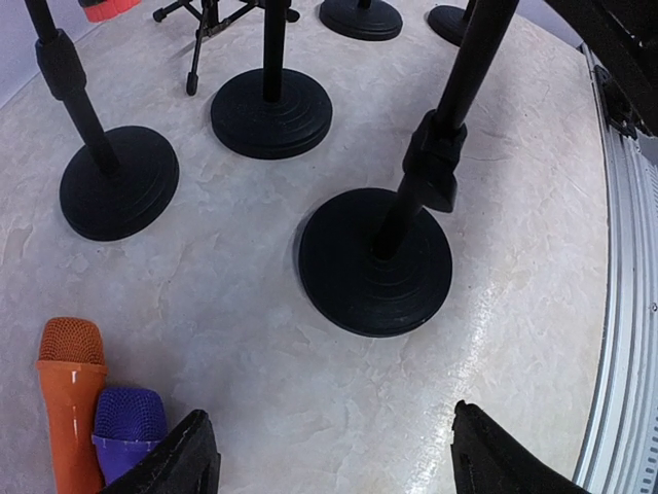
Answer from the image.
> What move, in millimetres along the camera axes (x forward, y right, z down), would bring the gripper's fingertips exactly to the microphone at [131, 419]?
67, -109, 42
